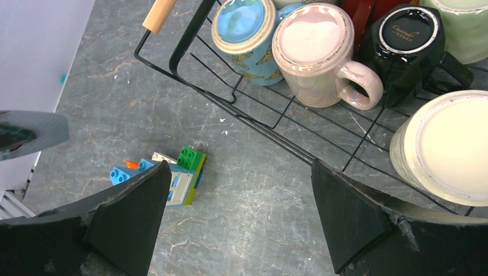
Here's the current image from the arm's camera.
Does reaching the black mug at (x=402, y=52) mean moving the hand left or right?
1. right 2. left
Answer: 1
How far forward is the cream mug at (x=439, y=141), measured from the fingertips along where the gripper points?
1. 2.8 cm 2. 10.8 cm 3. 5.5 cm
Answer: 3
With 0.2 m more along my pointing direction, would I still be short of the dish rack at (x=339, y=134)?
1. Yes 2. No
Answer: 2
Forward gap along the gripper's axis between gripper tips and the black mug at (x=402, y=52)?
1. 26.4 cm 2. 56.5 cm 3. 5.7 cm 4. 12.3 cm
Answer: 4
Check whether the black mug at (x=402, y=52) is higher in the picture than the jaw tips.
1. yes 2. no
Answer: 1
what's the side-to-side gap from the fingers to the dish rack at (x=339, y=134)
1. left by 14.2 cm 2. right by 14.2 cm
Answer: 2
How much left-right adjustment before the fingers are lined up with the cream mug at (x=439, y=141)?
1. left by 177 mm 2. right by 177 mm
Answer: 2
